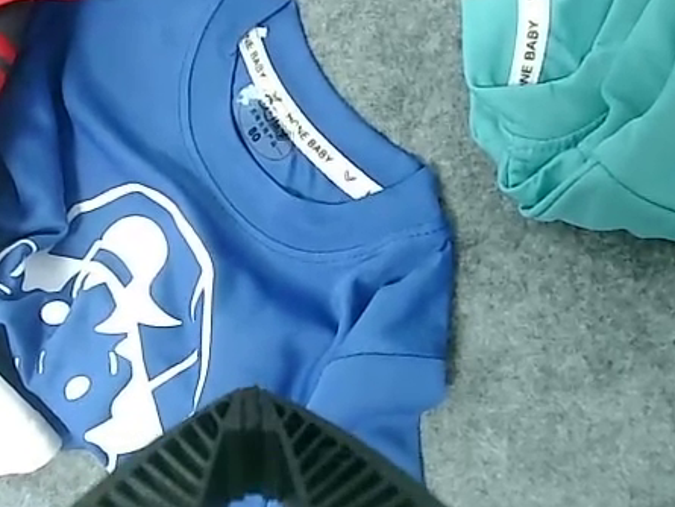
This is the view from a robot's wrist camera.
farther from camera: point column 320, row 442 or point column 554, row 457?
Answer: Point column 554, row 457.
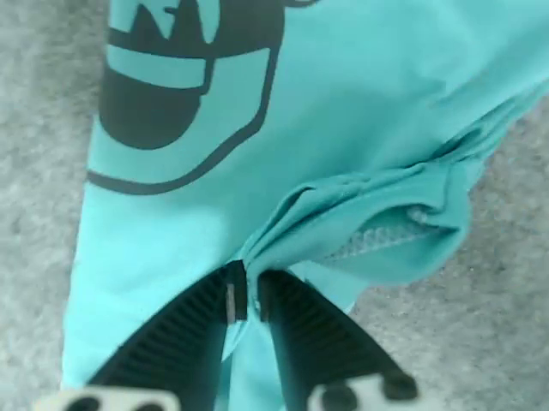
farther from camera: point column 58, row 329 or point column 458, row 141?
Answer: Point column 58, row 329.
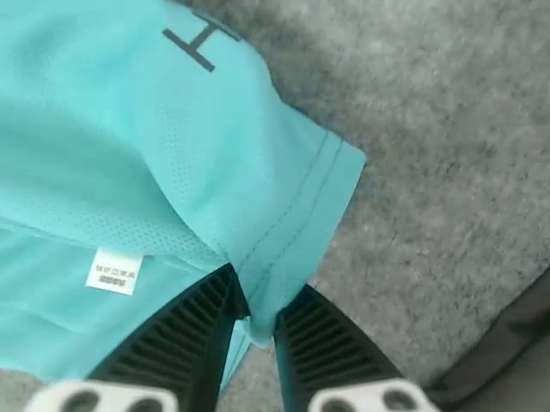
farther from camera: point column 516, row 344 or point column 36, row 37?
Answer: Point column 516, row 344.
